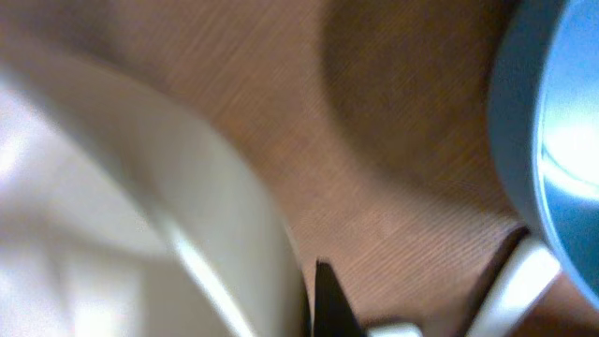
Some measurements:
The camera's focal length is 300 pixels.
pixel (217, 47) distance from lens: 15.5 centimeters.
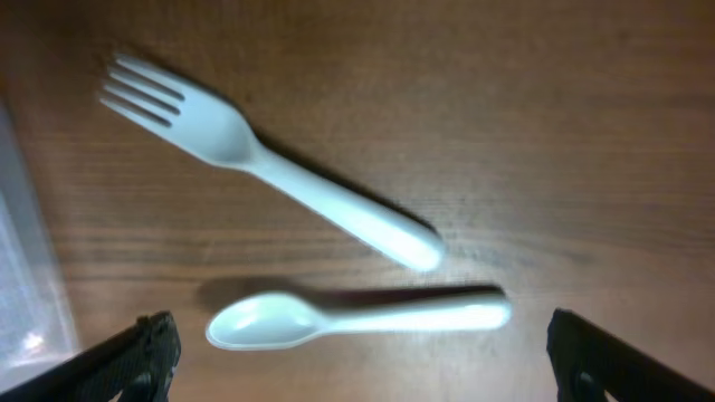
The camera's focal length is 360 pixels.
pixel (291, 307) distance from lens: 17.9 centimeters.
